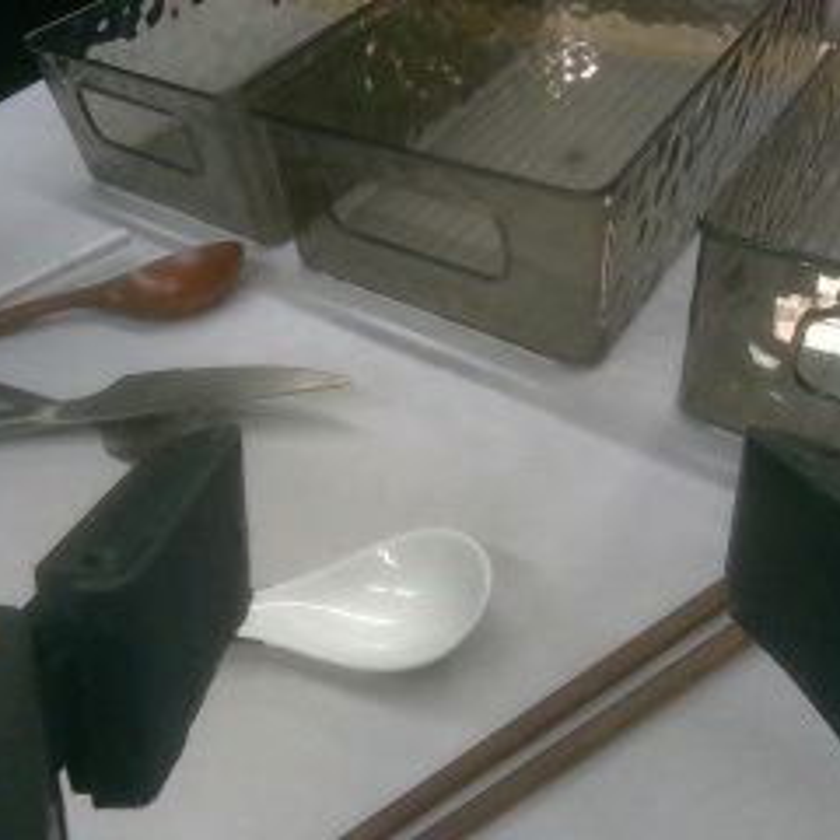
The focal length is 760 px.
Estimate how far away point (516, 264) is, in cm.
26.4
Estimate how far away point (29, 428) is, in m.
0.305
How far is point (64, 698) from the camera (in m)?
0.065
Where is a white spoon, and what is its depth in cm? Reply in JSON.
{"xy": [379, 607], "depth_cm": 23.3}
